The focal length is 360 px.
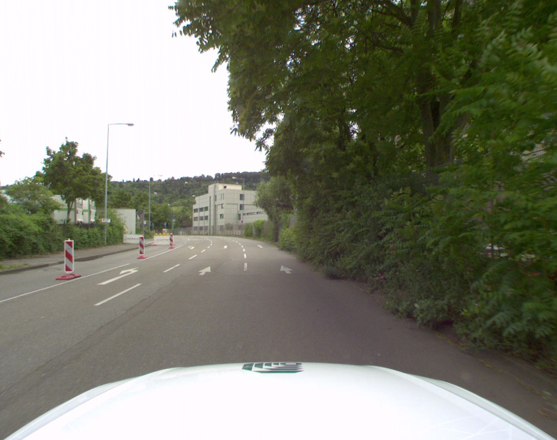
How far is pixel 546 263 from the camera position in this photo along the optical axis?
363 centimetres

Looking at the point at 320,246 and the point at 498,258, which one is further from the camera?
the point at 320,246

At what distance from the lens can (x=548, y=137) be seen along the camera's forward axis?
3.38 meters

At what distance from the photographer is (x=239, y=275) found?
40.9 feet

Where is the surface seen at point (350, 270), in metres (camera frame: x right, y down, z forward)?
(2.01, 1.41, 10.31)

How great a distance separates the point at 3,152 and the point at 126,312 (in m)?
13.0

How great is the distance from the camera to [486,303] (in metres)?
3.85

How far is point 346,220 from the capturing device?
10054 mm

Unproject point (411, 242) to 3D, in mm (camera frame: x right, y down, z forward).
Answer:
(2095, 361, 5810)

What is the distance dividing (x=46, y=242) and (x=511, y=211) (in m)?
24.6

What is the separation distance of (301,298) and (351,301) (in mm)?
1082

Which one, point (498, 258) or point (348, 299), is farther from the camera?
point (348, 299)

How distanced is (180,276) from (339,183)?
621 cm

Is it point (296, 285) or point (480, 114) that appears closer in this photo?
point (480, 114)

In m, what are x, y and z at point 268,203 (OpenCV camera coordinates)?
(-1.01, -1.68, 37.00)

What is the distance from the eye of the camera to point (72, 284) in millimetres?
10703

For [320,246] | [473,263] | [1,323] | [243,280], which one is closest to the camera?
[473,263]

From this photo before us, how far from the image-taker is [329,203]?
485 inches

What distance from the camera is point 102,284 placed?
10658 mm

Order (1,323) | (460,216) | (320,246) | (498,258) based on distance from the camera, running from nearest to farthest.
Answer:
(460,216) < (498,258) < (1,323) < (320,246)

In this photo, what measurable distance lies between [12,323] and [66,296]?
2.66 meters

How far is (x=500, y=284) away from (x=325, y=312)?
3196 millimetres

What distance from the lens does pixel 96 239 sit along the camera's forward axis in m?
30.4
